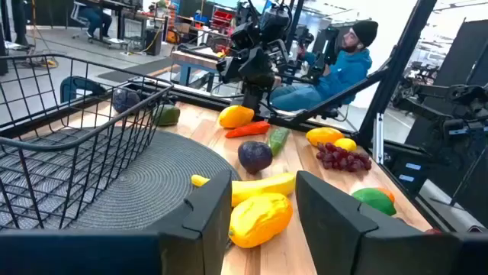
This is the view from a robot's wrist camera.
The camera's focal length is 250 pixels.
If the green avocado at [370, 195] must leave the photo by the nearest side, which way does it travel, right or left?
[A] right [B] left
A
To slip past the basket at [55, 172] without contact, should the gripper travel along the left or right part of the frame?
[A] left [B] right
B
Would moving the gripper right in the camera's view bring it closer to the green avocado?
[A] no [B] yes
B
